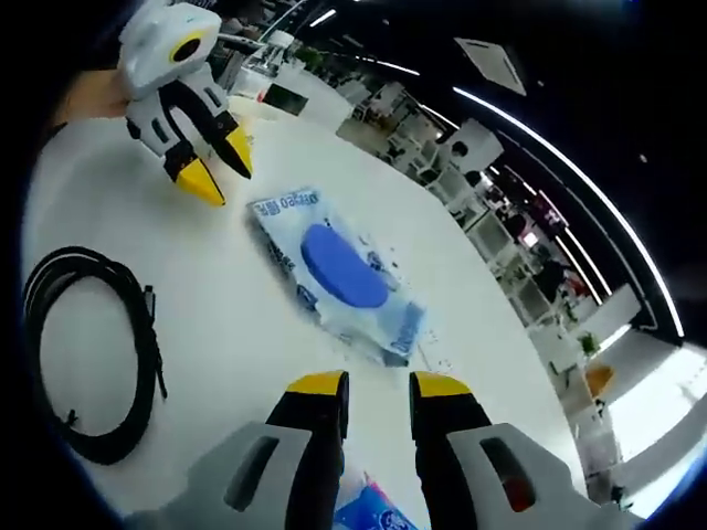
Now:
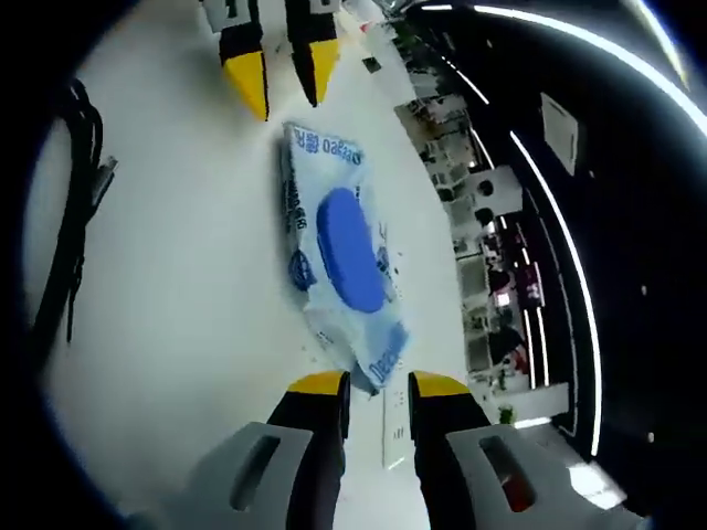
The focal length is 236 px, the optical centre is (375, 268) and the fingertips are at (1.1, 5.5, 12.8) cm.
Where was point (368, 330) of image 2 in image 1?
[379, 318]
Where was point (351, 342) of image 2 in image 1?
[366, 332]
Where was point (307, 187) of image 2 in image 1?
[284, 239]
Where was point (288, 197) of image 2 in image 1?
[274, 253]
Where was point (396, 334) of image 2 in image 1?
[410, 312]
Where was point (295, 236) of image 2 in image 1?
[292, 277]
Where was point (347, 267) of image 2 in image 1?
[343, 281]
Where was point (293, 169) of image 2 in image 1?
[267, 233]
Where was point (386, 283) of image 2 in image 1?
[385, 278]
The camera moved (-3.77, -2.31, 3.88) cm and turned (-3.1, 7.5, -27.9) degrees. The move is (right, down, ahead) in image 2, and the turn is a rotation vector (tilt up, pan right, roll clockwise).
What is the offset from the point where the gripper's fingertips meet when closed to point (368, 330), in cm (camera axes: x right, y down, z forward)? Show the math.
In image 1: (379, 318)
Lens distortion: small
With the camera's turn undone = (379, 318) rotated by (3.1, -7.5, 27.9) degrees = (328, 294)
Disparity in x = 328 - 368 = -40 px
Pixels from centre = 328 - 375 = -47 px
Depth = (focal length * move right - pixels from centre * move ahead) / disparity = (236 * (-3.77) - (-47) * 3.88) / (-40) = (-889.72 - (-182.36)) / (-40) = -707.36 / (-40) = 17.7 cm
Right of the camera = (x - centre x) * depth / focal length = (368 - 375) * 17.7 / 236 = -0.5 cm
Down from the camera = (y - centre y) * depth / focal length = (330 - 268) * 17.7 / 236 = 4.6 cm
From the fingertips = (right, down, depth) - fingertips = (-0.5, 4.6, 17.7) - (1.1, 5.5, 12.8) = (-1.6, -0.9, 4.9) cm
Is that point where the fingertips would close? no
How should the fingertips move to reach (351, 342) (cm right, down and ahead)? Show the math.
In image 1: (366, 332)
Lens distortion: small
With the camera's turn undone = (366, 332) rotated by (3.1, -7.5, 27.9) degrees = (310, 301)
Disparity in x = 310 - 351 = -41 px
Pixels from centre = 310 - 375 = -65 px
Depth = (focal length * move right - pixels from centre * move ahead) / disparity = (236 * (-3.77) - (-65) * 3.88) / (-41) = (-889.72 - (-252.2)) / (-41) = -637.52 / (-41) = 15.5 cm
Right of the camera ≈ -1.7 cm
Down from the camera ≈ 5.1 cm
From the fingertips = (right, down, depth) - fingertips = (-1.7, 5.1, 15.5) - (1.1, 5.5, 12.8) = (-2.8, -0.4, 2.7) cm
Is that point where the fingertips would close? no
